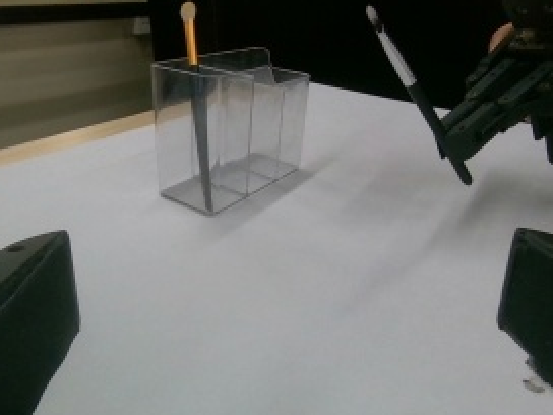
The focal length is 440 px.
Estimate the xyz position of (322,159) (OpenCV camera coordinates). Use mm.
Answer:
(44, -47, 440)

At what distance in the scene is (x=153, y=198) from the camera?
0.340m

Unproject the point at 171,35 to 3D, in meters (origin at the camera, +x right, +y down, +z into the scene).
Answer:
(-0.347, -0.567, 1.438)

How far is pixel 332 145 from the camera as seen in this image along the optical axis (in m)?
0.478

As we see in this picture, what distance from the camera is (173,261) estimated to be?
0.269 metres

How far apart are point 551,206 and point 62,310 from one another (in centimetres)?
40.8

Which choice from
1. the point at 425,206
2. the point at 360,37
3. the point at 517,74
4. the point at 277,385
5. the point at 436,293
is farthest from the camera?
the point at 360,37

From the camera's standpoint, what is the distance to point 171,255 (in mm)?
275

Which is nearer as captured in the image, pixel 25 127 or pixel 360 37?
pixel 360 37

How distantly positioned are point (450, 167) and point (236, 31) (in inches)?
50.12

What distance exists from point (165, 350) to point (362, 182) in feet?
0.824

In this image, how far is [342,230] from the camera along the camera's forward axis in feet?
1.045

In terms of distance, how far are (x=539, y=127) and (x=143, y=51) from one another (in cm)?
179.4

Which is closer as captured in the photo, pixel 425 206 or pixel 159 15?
pixel 425 206

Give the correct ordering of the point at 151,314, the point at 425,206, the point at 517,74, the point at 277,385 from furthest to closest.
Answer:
the point at 425,206 > the point at 517,74 > the point at 151,314 > the point at 277,385

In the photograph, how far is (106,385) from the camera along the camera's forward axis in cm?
18.3

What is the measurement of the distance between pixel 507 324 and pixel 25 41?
1.689 meters

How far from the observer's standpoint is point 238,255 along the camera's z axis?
0.281 m

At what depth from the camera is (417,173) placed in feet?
1.395

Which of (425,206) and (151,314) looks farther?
(425,206)

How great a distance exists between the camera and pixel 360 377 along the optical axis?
0.202m

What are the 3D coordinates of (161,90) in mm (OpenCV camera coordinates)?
(-79, -80, 299)

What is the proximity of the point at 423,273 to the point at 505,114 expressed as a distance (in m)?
0.117
